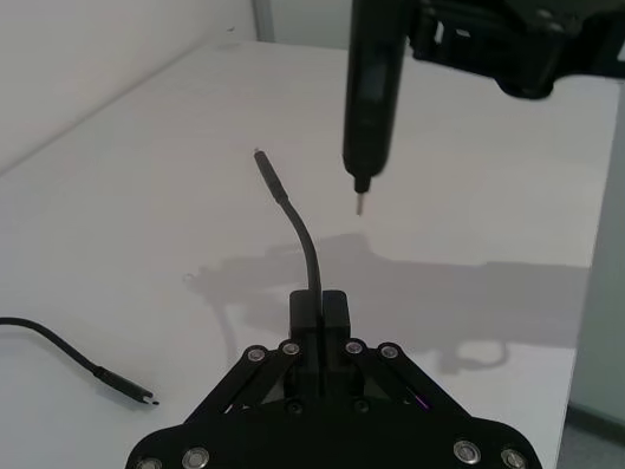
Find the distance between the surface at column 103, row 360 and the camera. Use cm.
It's roughly 28 cm from the lens.
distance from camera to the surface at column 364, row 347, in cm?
Maybe 15 cm.
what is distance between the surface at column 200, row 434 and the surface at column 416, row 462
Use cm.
About 5 cm.
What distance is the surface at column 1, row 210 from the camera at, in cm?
Depth: 40 cm.
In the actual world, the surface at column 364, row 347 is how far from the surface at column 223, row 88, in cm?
I get 49 cm.
